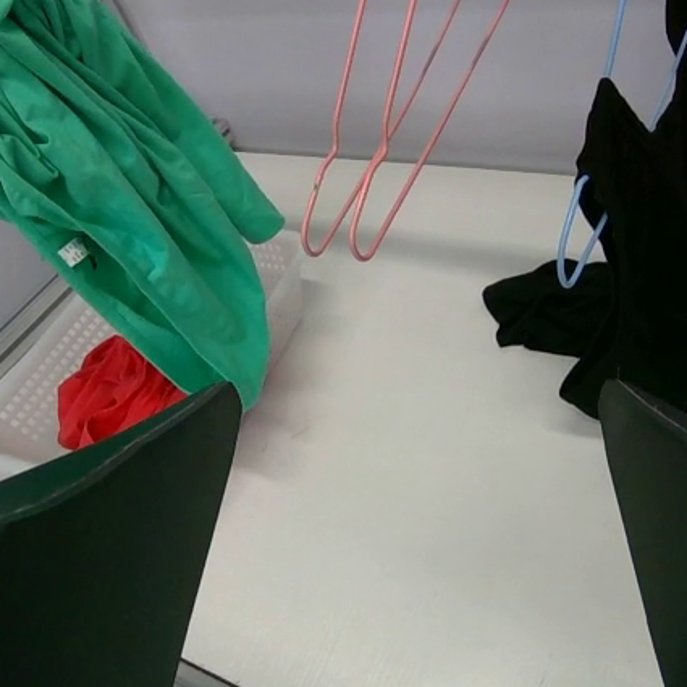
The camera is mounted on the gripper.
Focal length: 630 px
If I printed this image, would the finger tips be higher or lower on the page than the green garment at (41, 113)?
Lower.
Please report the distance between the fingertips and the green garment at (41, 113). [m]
0.407 meters.
